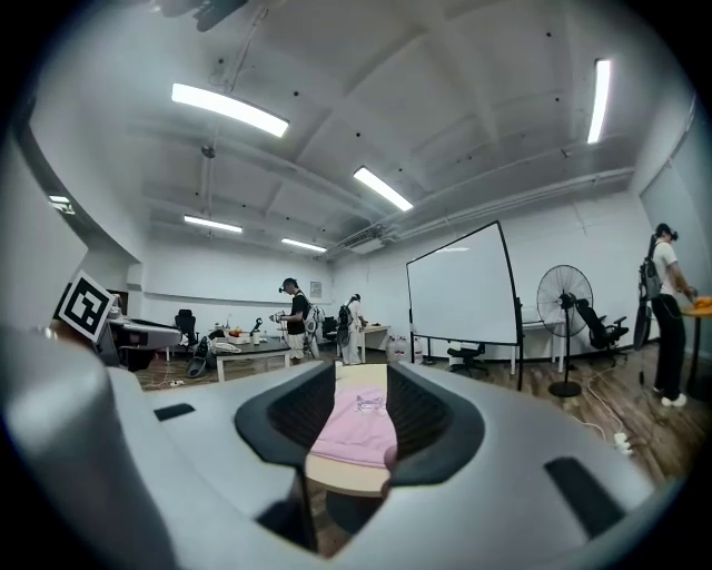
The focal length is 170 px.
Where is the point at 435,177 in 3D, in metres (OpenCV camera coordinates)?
(1.482, -2.064, 2.911)

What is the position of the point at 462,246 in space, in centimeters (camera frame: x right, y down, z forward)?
(86.5, -28.9, 130.6)

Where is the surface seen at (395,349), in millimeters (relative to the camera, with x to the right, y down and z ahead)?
(730, 1495, 3445)

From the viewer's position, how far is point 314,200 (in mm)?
3357

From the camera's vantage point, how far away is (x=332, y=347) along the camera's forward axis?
4916mm

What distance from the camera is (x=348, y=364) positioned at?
3.306 meters

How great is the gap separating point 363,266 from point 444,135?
384.3cm

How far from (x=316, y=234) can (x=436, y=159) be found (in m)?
3.404

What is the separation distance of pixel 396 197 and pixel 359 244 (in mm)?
1990

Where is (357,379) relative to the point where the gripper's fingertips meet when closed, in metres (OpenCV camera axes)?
(-0.017, 0.527, 0.792)

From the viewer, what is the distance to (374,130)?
6.600 ft

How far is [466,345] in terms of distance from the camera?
2.202 metres

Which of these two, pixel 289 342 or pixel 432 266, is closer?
pixel 432 266

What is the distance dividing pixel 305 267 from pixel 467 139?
539.9 centimetres

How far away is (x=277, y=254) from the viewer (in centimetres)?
486.5

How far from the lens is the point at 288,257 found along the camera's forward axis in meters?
5.107

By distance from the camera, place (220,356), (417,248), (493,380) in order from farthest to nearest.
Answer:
(417,248) → (493,380) → (220,356)

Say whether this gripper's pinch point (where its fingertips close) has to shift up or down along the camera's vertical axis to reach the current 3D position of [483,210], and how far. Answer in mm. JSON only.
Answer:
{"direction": "up", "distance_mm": 1255}

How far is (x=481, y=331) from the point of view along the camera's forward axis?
1.115m

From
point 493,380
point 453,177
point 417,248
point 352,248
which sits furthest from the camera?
point 352,248

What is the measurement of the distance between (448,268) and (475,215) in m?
1.968

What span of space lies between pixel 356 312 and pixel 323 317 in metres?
1.708

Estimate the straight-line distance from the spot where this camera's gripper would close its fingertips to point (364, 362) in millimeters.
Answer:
3721

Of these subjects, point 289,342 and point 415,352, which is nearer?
point 289,342

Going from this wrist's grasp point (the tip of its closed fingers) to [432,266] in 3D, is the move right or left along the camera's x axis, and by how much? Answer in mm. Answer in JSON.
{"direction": "right", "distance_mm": 733}

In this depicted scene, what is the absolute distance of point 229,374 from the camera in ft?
7.649

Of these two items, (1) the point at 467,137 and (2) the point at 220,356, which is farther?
(1) the point at 467,137
